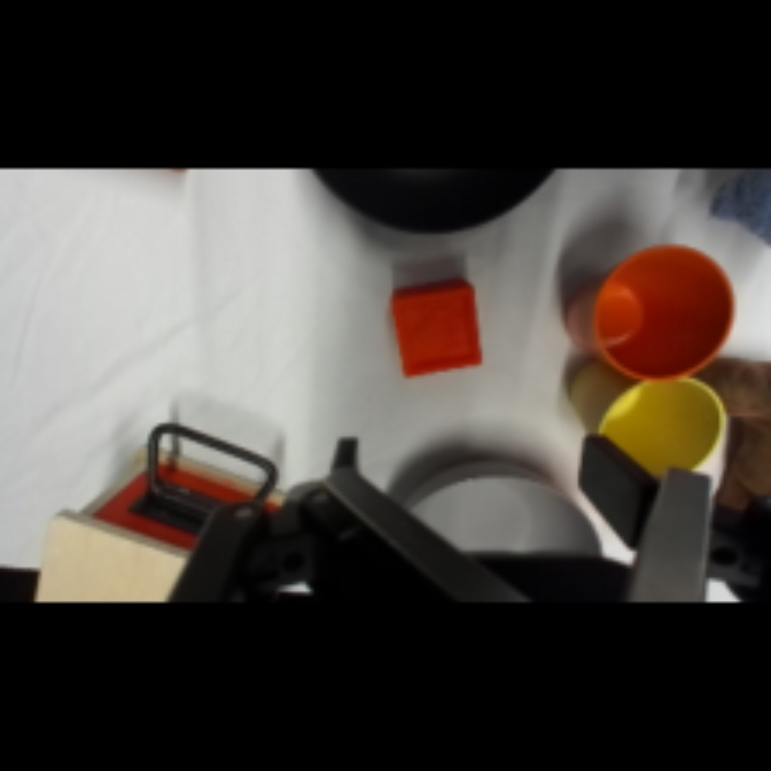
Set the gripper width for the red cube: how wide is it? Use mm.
54 mm
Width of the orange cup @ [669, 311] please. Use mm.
Looks like 91 mm.
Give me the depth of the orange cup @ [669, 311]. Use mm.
Looks like 295 mm.
